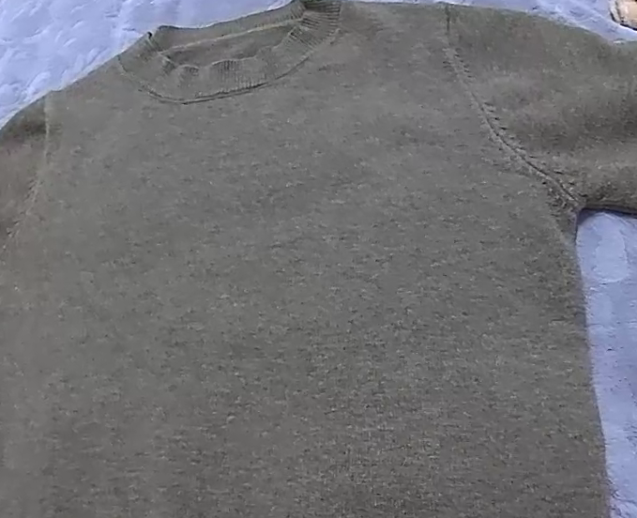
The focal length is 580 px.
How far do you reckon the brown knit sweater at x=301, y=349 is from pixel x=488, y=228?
About 4.6 in.
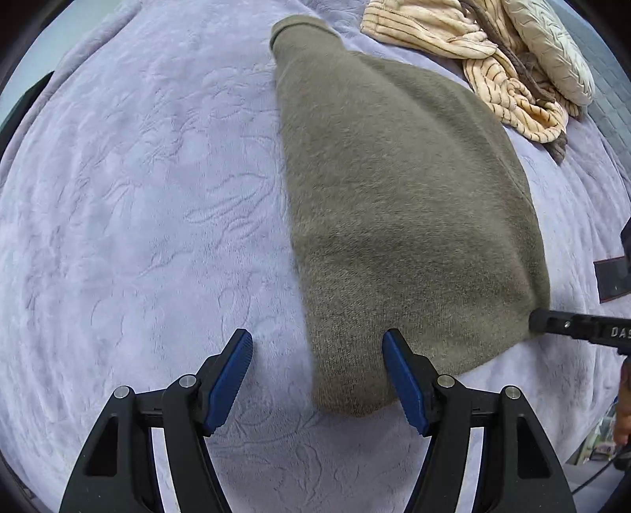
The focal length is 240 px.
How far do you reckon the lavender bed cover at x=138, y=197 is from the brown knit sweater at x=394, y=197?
About 7.7 in.
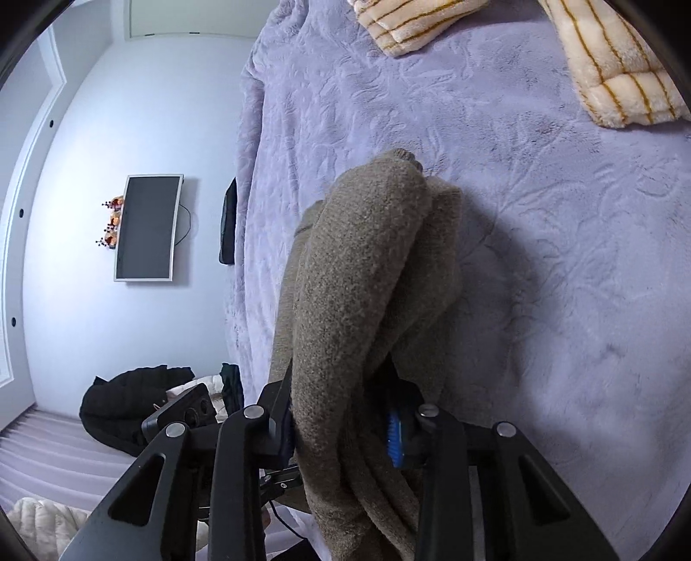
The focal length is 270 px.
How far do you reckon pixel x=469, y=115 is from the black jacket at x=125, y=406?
About 66.0 in.
